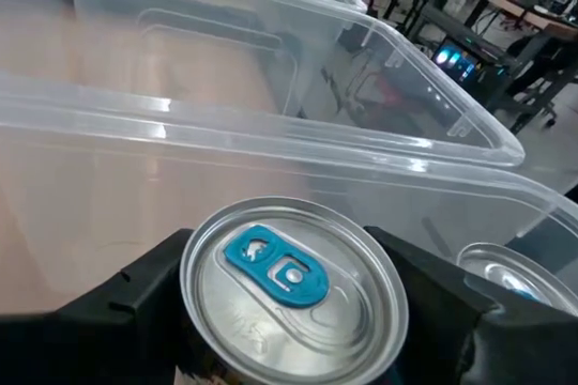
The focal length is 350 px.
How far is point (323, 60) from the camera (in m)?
0.315
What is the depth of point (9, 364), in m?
0.037
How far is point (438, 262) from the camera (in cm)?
8.4
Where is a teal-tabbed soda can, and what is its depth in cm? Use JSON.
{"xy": [291, 289], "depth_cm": 8.2}
